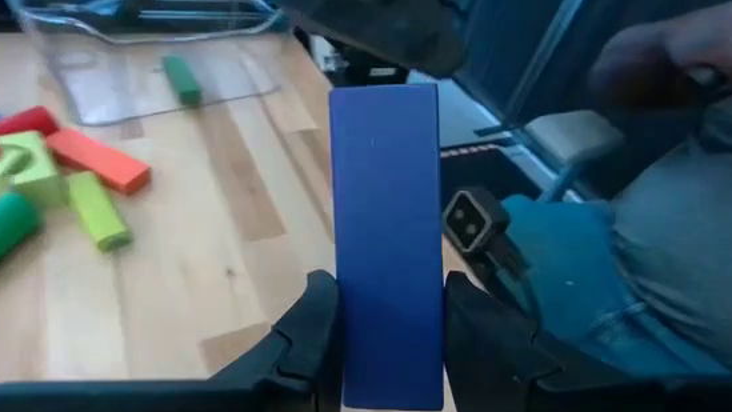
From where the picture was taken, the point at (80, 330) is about 10.5 inches away.
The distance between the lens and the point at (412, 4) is 5.1 inches.
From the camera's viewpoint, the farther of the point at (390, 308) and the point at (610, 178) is the point at (610, 178).
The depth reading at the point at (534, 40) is 81.1 inches.
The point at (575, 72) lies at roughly 76.6 inches from the camera.
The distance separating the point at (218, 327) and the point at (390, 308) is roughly 9.2 inches.
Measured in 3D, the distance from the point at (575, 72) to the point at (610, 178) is 21.9 inches.
